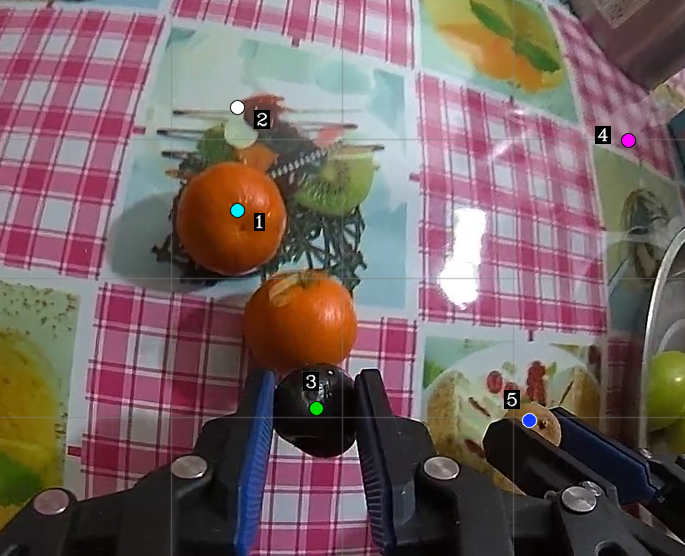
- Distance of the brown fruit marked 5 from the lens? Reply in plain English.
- 153 mm.
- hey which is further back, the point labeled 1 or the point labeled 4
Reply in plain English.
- I think the point labeled 4.
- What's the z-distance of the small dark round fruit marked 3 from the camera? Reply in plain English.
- Close to 116 mm.
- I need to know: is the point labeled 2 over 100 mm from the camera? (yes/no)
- yes
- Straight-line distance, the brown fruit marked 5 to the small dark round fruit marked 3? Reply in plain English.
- That's roughly 86 mm.
